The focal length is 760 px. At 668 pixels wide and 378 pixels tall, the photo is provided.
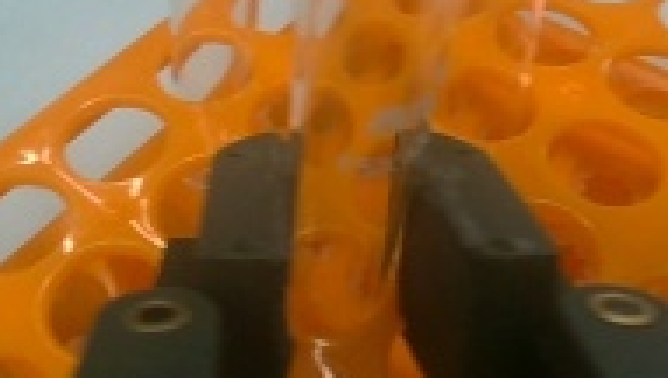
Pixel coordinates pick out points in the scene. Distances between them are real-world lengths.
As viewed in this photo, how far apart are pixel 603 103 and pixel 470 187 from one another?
0.057 m

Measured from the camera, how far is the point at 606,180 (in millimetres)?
130

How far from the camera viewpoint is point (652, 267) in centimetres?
11.3

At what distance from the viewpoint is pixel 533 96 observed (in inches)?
5.29

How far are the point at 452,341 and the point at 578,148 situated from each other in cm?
6.3

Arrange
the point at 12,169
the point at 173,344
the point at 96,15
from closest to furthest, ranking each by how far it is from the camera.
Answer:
the point at 173,344 → the point at 12,169 → the point at 96,15

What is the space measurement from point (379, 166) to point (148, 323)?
30mm

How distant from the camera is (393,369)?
0.094m

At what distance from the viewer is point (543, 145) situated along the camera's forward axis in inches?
5.00

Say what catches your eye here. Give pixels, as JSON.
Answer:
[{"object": "clear glass test tube", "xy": [372, 12]}]

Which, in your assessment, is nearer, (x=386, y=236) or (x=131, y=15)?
(x=386, y=236)

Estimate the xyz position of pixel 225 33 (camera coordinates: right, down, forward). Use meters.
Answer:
(-0.018, -0.026, 0.128)

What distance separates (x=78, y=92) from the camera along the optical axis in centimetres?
13.4

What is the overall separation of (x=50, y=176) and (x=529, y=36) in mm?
86

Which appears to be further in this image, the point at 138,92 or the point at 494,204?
the point at 138,92

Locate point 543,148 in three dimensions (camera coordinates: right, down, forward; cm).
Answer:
(3.4, -0.7, 12.7)

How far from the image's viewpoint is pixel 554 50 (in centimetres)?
14.6

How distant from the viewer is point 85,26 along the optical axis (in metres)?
0.219
